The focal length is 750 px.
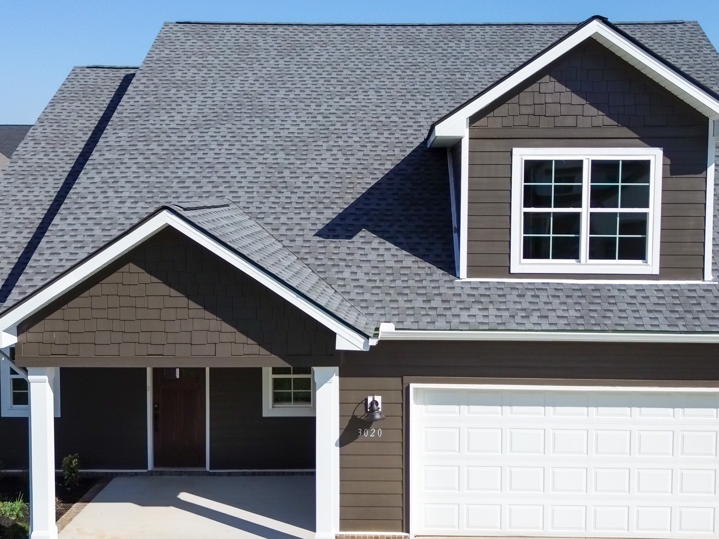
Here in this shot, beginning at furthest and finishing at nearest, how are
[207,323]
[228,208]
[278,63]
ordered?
[278,63]
[228,208]
[207,323]

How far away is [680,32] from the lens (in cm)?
1551

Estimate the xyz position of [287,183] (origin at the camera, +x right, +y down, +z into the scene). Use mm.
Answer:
(-1196, -1456, 12622)

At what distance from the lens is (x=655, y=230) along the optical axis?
10456 mm

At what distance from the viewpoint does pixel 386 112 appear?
13.9 metres

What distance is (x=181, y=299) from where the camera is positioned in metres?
9.58

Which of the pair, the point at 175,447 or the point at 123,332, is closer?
the point at 123,332

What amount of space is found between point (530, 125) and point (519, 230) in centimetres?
152

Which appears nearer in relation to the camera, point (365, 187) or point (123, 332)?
point (123, 332)

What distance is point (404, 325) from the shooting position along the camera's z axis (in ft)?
32.8

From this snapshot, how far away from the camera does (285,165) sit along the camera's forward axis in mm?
13003

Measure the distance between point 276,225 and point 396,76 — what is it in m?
4.84

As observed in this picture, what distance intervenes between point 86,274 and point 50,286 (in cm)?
44

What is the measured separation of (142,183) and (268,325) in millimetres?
4585

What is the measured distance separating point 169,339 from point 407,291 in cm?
325

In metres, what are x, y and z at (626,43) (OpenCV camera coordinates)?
(3.70, -3.13, 10.11)

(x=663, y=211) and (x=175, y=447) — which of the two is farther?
(x=175, y=447)

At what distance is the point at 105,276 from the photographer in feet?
31.5

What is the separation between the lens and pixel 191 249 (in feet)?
31.3

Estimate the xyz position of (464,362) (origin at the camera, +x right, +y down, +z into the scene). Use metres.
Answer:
(1.43, 1.26, 10.20)

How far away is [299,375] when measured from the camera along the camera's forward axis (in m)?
12.6

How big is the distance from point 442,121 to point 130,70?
9482 millimetres

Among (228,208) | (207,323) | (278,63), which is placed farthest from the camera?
(278,63)
